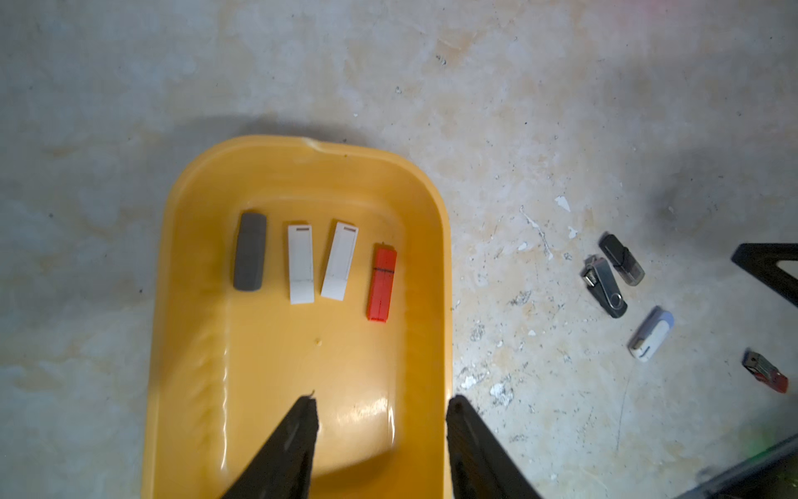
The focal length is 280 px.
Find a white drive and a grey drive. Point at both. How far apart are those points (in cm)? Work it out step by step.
White drive: at (301, 263), depth ≈ 21.4 cm
Grey drive: at (250, 252), depth ≈ 20.6 cm
Gap across the image ≈ 3.6 cm
Depth gap = 21.4 − 20.6 = 0.8 cm
Distance = √(gap across the image² + depth gap²) = √(3.6² + 0.8²) = 3.7 cm
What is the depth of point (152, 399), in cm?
14.2
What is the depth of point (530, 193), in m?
0.27
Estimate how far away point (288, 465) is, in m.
0.07
